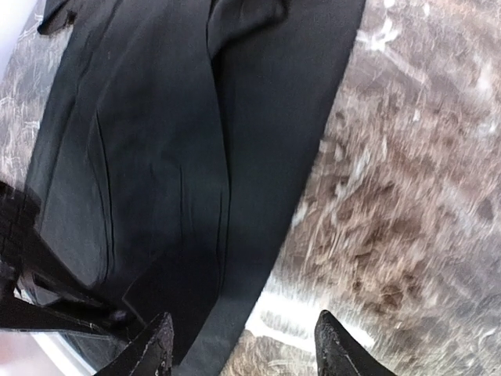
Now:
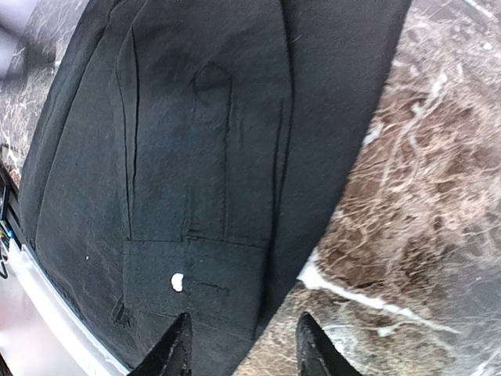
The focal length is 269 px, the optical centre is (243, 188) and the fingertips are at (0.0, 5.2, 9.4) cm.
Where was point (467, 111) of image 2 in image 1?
[387, 189]
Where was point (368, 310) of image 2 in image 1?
[303, 352]
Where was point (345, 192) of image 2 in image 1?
[277, 265]
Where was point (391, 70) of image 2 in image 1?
[316, 155]
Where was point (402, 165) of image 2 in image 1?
[324, 243]
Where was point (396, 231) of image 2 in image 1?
[319, 294]
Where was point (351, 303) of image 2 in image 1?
[288, 347]
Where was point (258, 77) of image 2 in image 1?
[202, 172]
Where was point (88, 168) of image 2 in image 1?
[74, 232]
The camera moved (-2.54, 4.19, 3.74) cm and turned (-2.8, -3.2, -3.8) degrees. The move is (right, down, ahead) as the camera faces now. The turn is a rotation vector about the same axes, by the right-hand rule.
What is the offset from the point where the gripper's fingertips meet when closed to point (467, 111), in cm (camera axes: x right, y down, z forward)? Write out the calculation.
Same point in image 1: (387, 189)
Lens distortion: too large to triangulate
Depth ≈ 10.8 cm
Right of the camera ≈ 12.4 cm
Down from the camera ≈ -4.2 cm
Offset = (right, down, depth) - fingertips = (12.4, -4.2, 10.8) - (0.0, 5.2, 9.4) = (12.4, -9.4, 1.4) cm
Would the fingertips close on that exact spot? no
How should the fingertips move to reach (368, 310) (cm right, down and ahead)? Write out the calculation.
Same point in image 1: (303, 352)
Lens distortion: too large to triangulate
Depth ≈ 12.5 cm
Right of the camera ≈ 6.8 cm
Down from the camera ≈ 6.6 cm
Offset = (right, down, depth) - fingertips = (6.8, 6.6, 12.5) - (0.0, 5.2, 9.4) = (6.8, 1.4, 3.1) cm
Would the fingertips close on that exact spot? no
